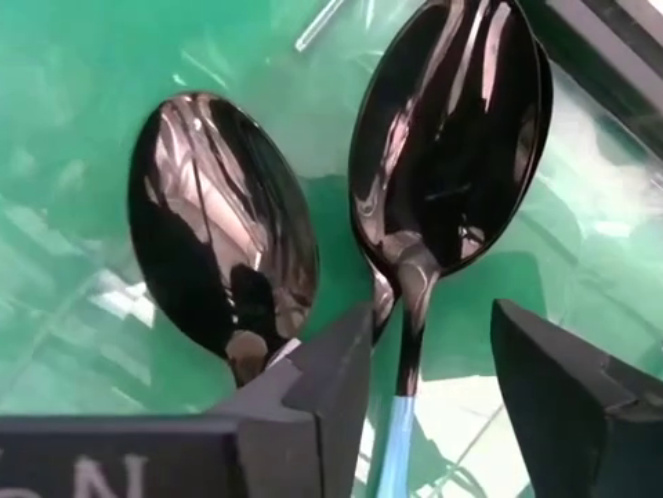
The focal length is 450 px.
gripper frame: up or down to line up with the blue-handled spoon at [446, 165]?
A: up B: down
A

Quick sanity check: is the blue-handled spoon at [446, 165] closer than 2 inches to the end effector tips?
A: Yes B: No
A

